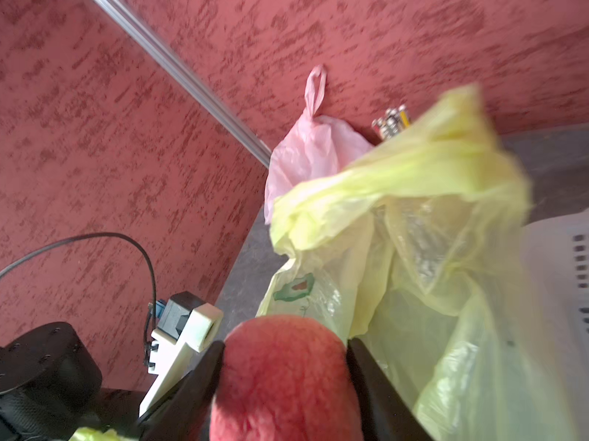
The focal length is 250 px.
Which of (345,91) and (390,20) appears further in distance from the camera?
(345,91)

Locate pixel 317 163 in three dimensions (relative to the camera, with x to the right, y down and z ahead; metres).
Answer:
(0.040, -0.099, 0.459)

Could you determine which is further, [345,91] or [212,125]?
[212,125]

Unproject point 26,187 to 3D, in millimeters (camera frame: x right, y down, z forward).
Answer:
(-519, -59, 446)

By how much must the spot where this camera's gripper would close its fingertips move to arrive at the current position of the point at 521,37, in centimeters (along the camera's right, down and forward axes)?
(28.0, -25.7, 21.9)

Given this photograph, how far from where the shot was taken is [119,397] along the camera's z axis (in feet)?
0.726

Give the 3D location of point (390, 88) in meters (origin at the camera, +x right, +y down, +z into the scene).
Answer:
(0.166, -0.216, 0.442)

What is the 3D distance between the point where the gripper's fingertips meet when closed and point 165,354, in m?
0.167

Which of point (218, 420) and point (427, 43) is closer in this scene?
point (218, 420)

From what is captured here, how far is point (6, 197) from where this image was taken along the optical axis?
42.8cm

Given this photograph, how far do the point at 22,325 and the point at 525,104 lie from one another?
94.3 cm

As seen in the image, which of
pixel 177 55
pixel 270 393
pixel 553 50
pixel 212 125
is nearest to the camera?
pixel 270 393

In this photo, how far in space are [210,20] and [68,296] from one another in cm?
60.4

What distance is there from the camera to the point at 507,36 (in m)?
0.319

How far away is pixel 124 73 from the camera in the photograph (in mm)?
542

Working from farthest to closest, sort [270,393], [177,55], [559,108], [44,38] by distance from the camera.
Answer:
[177,55] > [44,38] > [559,108] > [270,393]

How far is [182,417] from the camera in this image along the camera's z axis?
0.062 metres

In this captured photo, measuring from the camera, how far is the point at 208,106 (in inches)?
26.24

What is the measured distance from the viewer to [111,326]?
559 mm

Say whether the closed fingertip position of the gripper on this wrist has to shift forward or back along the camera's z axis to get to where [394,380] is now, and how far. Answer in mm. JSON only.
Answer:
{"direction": "forward", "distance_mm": 203}

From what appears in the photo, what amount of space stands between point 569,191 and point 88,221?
32.23 inches

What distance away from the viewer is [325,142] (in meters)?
0.491

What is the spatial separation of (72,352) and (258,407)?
212 millimetres

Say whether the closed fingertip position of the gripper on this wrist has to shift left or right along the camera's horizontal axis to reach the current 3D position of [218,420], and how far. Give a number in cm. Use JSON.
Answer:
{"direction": "left", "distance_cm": 1.8}

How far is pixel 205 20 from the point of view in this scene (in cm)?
46.3

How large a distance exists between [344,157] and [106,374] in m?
0.703

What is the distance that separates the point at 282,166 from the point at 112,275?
461 millimetres
